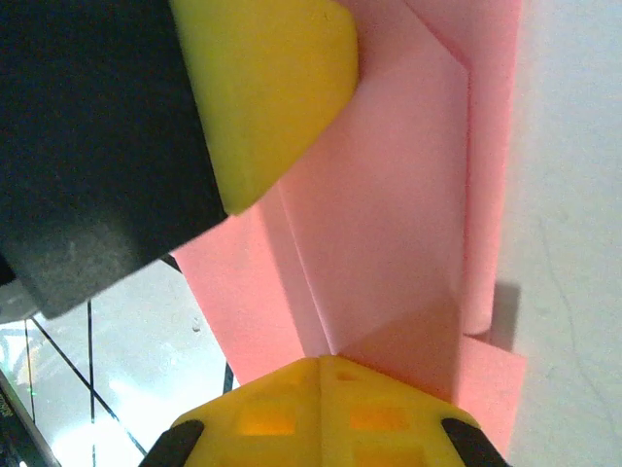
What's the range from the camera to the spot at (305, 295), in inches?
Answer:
I'd say 3.7 inches.
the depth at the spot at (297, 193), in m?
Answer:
Maybe 0.091 meters.
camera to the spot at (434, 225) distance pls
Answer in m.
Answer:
It's about 0.072 meters away.
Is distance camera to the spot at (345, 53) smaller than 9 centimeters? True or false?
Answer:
True
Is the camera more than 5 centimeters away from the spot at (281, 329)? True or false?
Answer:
True
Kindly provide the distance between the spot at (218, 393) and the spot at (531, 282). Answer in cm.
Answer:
Just about 10.2 centimeters.
